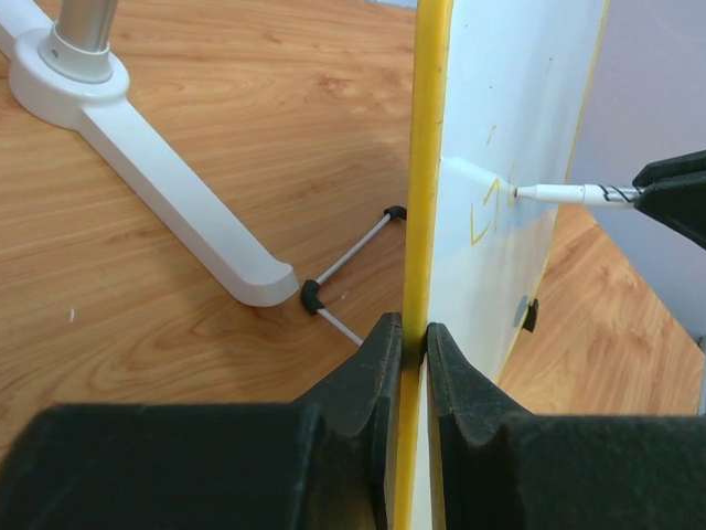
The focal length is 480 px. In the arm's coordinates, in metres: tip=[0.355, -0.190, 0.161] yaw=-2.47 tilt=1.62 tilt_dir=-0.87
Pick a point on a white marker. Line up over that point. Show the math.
White marker: at (553, 193)
Spot straight below the gripper: (414, 329)
Error right in the picture ≈ 0.058 m
Error up in the picture ≈ 0.086 m
Picture right, in the arm's axes = (cos(yaw), sin(yaw)) = (cos(-2.47), sin(-2.47)) = (-0.783, -0.622)
Picture up, in the arm's axes = (-sin(yaw), cos(yaw)) = (0.622, -0.783)
Move = error right × picture right + error up × picture up = 0.058 × (-0.783, -0.622) + 0.086 × (0.622, -0.783) = (0.008, -0.103) m
Target = tip + move = (0.355, -0.190) + (0.008, -0.103) = (0.363, -0.293) m
Length of the move = √(0.008² + (-0.103)²) = 0.103 m
Already lined up (within 0.02 m)? 0.103 ≥ 0.02, so no
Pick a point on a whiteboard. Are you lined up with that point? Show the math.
Whiteboard: at (523, 43)
Spot straight below the gripper: (414, 329)
Error right in the picture ≈ -0.001 m
Error up in the picture ≈ 0.077 m
Picture right, in the arm's axes = (cos(yaw), sin(yaw)) = (cos(-2.47), sin(-2.47)) = (-0.783, -0.622)
Picture up, in the arm's axes = (-sin(yaw), cos(yaw)) = (0.622, -0.783)
Move = error right × picture right + error up × picture up = -0.001 × (-0.783, -0.622) + 0.077 × (0.622, -0.783) = (0.049, -0.060) m
Target = tip + move = (0.355, -0.190) + (0.049, -0.060) = (0.404, -0.250) m
Length of the move = √(0.049² + (-0.060)²) = 0.077 m
Lined up (within 0.02 m)? 0.077 ≥ 0.02, so no
